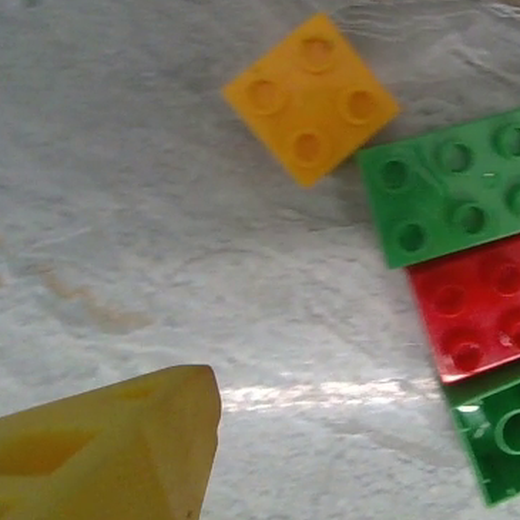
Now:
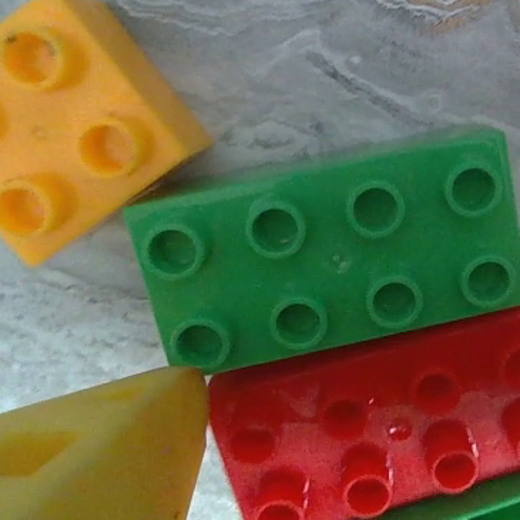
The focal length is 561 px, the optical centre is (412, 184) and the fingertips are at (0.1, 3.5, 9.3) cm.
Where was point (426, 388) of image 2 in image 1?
out of view
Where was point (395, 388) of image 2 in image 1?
out of view
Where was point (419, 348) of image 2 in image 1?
out of view
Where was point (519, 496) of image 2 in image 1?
out of view
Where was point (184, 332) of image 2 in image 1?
[402, 229]
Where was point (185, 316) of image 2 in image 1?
[402, 219]
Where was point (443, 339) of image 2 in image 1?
out of view
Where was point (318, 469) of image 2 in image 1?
[490, 322]
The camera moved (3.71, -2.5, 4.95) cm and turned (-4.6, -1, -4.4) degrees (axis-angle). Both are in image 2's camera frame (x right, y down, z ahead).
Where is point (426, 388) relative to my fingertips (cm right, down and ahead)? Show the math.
Match in image 1: out of view, so can't triangulate
Depth ≈ 10.0 cm
Right of the camera = (x - centre x) · depth / focal length = (426 - 412) · 10.0 / 561 = 0.2 cm
Down from the camera = (y - centre y) · depth / focal length = (388 - 184) · 10.0 / 561 = 3.6 cm
Offset = (right, down, depth) - fingertips = (0.2, 3.6, 10.0) - (0.1, 3.5, 9.3) = (0.1, 0.1, 0.7) cm
Between the fingers? maybe
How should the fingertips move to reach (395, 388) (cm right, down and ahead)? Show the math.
Match in image 1: out of view, so can't triangulate
Depth ≈ 9.9 cm
Right of the camera = (x - centre x) · depth / focal length = (395 - 412) · 9.9 / 561 = -0.3 cm
Down from the camera = (y - centre y) · depth / focal length = (388 - 184) · 9.9 / 561 = 3.6 cm
Offset = (right, down, depth) - fingertips = (-0.3, 3.6, 9.9) - (0.1, 3.5, 9.3) = (-0.4, 0.1, 0.6) cm
Between the fingers? maybe
